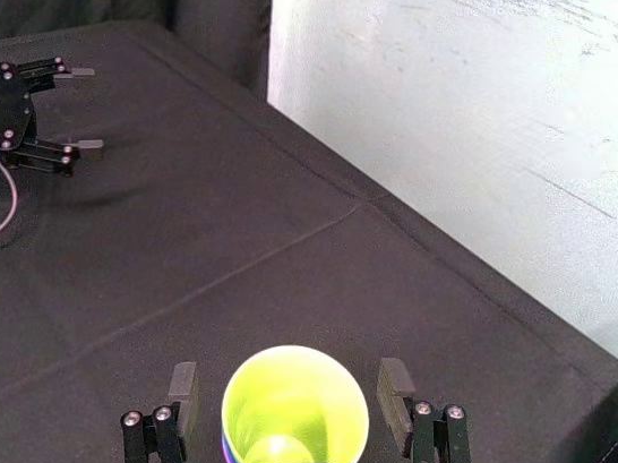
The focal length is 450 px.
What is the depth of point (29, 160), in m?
0.34
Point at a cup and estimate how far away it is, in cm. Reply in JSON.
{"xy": [292, 409], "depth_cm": 23.7}
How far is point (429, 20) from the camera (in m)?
0.65
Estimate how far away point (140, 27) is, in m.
0.75
